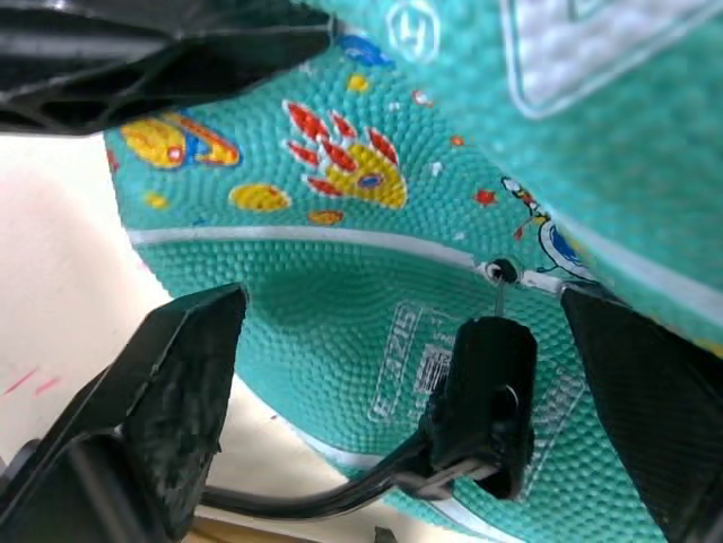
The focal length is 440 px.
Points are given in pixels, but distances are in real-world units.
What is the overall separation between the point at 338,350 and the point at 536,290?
2.09 inches

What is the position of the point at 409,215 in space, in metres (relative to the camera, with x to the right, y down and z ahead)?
(0.011, -0.013, 0.109)

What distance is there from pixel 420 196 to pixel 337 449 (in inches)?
3.00

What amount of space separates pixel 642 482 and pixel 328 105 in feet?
0.28

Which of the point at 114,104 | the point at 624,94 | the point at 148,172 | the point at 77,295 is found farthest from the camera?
the point at 77,295

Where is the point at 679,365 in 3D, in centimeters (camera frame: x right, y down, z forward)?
(4.7, 1.4, 6.4)

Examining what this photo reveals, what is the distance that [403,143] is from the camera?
92 millimetres

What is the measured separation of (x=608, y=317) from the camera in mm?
84

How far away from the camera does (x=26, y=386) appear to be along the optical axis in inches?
8.82

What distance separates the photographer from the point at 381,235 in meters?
0.11

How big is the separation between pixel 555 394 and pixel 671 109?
0.248 ft

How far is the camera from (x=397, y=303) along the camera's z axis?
118 mm

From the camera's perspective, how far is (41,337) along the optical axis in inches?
8.76

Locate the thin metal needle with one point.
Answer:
(498, 292)

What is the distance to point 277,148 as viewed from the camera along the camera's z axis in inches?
3.51

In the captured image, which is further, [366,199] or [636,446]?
[366,199]

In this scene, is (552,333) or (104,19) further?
(552,333)

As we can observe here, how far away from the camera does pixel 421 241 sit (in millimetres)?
113
